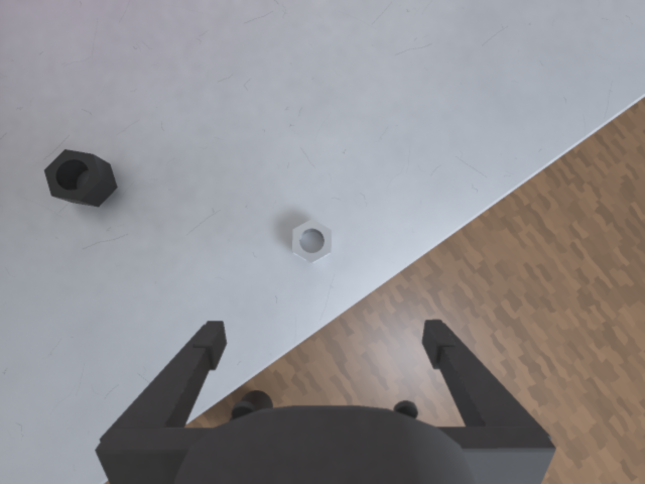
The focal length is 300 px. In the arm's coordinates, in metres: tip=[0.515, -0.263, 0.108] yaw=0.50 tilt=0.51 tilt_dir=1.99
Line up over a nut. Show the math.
Nut: at (311, 228)
Spot straight below the gripper: (318, 309)
Offset right in the picture ≈ -0.004 m
Offset up in the picture ≈ 0.055 m
Picture right, in the arm's axes = (cos(yaw), sin(yaw)) = (cos(0.50), sin(0.50)) = (0.878, 0.479)
Picture up, in the arm's axes = (-sin(yaw), cos(yaw)) = (-0.479, 0.878)
Move = offset right × picture right + offset up × picture up = -0.004 × (0.878, 0.479) + 0.055 × (-0.479, 0.878) = (-0.030, 0.046) m
New position = tip + move = (0.515, -0.263) + (-0.030, 0.046) = (0.485, -0.217) m
Distance to move = √((-0.030)² + 0.046²) = 0.055 m
Lined up to begin with (within 0.02 m)? 0.055 ≥ 0.02, so no
